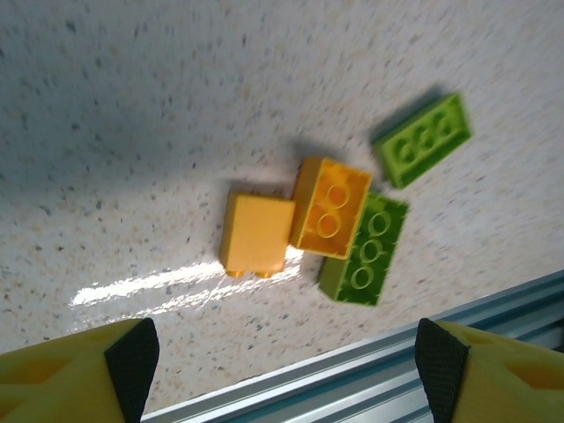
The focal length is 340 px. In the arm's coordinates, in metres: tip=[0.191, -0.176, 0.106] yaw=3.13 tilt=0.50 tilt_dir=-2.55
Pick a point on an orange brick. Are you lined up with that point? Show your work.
Orange brick: pixel (257, 234)
Going straight down, the gripper lands at: (211, 244)
Gap right in the image: about 0.020 m
Gap up in the image: about 0.007 m
Image right, in the arm's axes = (cos(yaw), sin(yaw)) = (cos(3.13), sin(3.13)) = (-1.000, 0.012)
Image up, in the arm's axes = (-sin(yaw), cos(yaw)) = (-0.012, -1.000)
Move = gap right * image right + gap up * image up = 0.020 * (-1.000, 0.012) + 0.007 * (-0.012, -1.000) = (-0.020, -0.007) m
Target = tip + move = (0.191, -0.176) + (-0.020, -0.007) = (0.171, -0.183) m
Length of the move = sqrt((-0.020)^2 + (-0.007)^2) = 0.021 m
Lined up (within 0.02 m)? 0.021 >= 0.02, so no
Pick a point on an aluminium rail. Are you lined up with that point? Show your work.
Aluminium rail: pixel (369, 370)
Going straight down, the gripper lands at: (211, 244)
Gap right in the image: about 0.113 m
Gap up in the image: about -0.112 m
Image right, in the arm's axes = (cos(yaw), sin(yaw)) = (cos(3.13), sin(3.13)) = (-1.000, 0.012)
Image up, in the arm's axes = (-sin(yaw), cos(yaw)) = (-0.012, -1.000)
Move = gap right * image right + gap up * image up = 0.113 * (-1.000, 0.012) + (-0.112) * (-0.012, -1.000) = (-0.112, 0.113) m
Target = tip + move = (0.191, -0.176) + (-0.112, 0.113) = (0.079, -0.063) m
Length of the move = sqrt((-0.112)^2 + 0.113^2) = 0.159 m
Lined up (within 0.02 m)? 0.159 >= 0.02, so no
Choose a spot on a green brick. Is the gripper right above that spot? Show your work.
Green brick: pixel (364, 248)
Going straight down, the gripper lands at: (211, 244)
Gap right in the image: about 0.081 m
Gap up in the image: about -0.007 m
Image right, in the arm's axes = (cos(yaw), sin(yaw)) = (cos(3.13), sin(3.13)) = (-1.000, 0.012)
Image up, in the arm's axes = (-sin(yaw), cos(yaw)) = (-0.012, -1.000)
Move = gap right * image right + gap up * image up = 0.081 * (-1.000, 0.012) + (-0.007) * (-0.012, -1.000) = (-0.081, 0.008) m
Target = tip + move = (0.191, -0.176) + (-0.081, 0.008) = (0.110, -0.168) m
Length of the move = sqrt((-0.081)^2 + 0.008^2) = 0.081 m
Lined up (within 0.02 m)? 0.081 >= 0.02, so no
